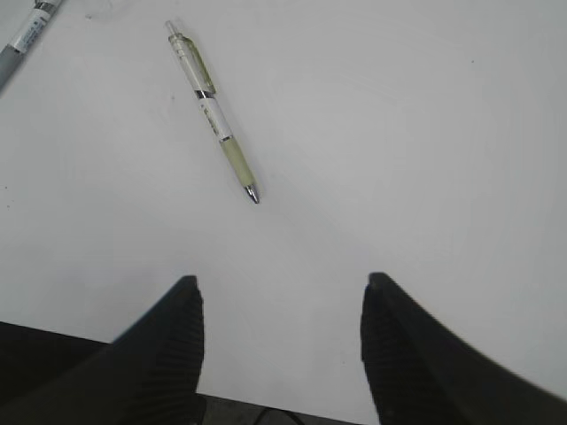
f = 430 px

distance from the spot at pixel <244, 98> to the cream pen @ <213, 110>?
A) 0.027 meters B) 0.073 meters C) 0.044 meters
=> A
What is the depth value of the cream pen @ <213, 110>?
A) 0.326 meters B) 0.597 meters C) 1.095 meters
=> A
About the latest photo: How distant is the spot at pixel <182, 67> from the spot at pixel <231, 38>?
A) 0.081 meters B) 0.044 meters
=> B
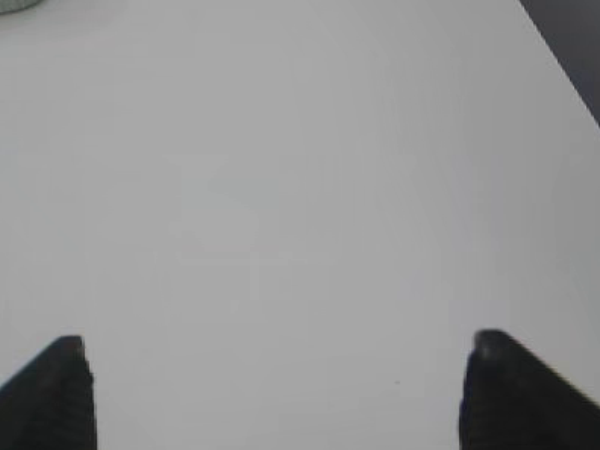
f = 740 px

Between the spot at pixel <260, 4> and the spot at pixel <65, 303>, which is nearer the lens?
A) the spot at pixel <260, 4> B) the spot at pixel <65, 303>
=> B
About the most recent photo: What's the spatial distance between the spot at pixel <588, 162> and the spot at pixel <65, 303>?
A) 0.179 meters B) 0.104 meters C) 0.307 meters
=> C
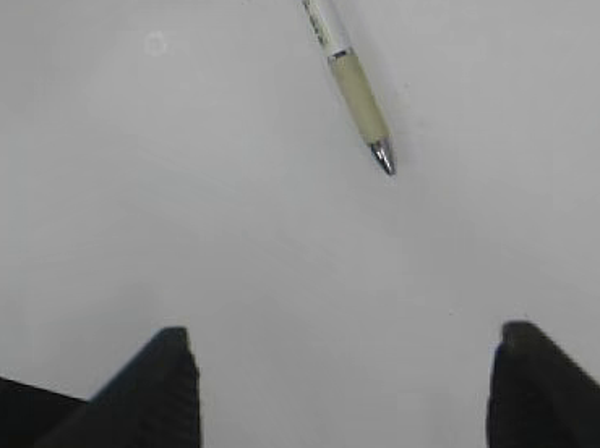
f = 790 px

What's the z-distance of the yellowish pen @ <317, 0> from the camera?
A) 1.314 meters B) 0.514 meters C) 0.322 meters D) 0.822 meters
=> C
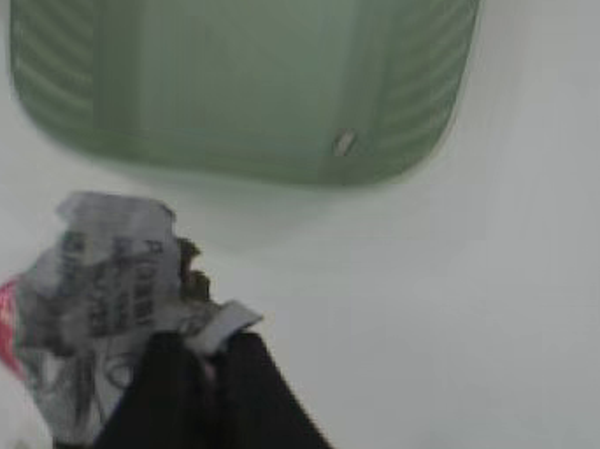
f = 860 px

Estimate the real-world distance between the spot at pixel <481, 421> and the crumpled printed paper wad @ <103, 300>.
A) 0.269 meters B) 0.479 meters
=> A
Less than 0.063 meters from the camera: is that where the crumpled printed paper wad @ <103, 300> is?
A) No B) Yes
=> A
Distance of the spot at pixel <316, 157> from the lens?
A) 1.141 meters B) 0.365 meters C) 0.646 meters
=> B
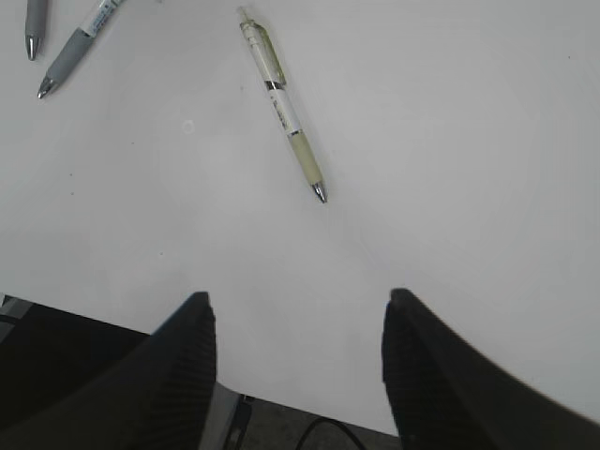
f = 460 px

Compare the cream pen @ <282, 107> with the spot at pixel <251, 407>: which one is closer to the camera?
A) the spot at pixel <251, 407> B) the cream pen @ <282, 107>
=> B
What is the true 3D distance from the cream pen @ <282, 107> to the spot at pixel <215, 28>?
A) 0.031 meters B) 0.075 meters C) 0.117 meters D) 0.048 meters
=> B
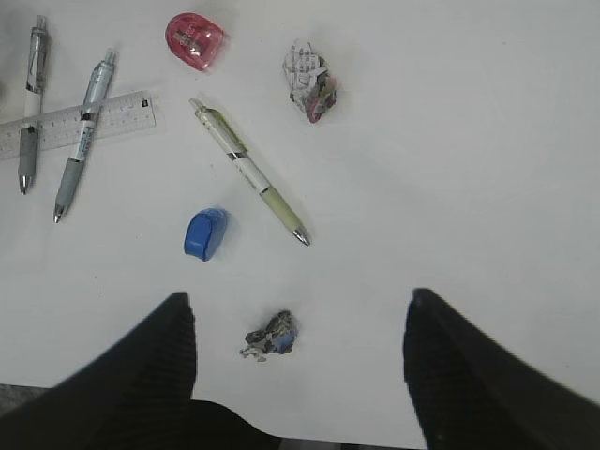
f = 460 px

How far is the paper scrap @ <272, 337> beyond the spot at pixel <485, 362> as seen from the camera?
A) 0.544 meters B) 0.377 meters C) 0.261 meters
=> C
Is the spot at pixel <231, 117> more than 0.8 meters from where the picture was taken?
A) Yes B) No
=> B
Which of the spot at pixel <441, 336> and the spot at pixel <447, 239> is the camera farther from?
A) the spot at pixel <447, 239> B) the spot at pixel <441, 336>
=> A
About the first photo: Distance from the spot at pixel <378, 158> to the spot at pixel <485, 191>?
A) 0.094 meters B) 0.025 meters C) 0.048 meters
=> A
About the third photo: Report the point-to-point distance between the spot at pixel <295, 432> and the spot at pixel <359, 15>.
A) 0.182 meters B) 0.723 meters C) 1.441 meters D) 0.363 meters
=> A
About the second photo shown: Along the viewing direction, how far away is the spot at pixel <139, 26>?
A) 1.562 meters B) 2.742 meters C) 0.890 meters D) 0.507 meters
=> D
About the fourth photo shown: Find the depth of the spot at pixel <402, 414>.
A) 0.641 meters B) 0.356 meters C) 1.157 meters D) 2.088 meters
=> B
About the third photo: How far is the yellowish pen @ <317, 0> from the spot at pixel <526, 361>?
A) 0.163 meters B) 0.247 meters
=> B
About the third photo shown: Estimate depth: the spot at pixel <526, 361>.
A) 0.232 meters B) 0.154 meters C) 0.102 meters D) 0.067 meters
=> C
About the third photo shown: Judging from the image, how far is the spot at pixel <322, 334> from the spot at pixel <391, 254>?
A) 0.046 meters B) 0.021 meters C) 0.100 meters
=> A
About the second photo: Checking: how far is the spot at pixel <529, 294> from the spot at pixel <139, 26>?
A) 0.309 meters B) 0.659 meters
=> A
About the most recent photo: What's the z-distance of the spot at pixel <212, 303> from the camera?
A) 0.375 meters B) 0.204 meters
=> A
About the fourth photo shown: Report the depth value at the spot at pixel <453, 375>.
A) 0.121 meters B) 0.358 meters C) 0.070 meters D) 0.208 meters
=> B
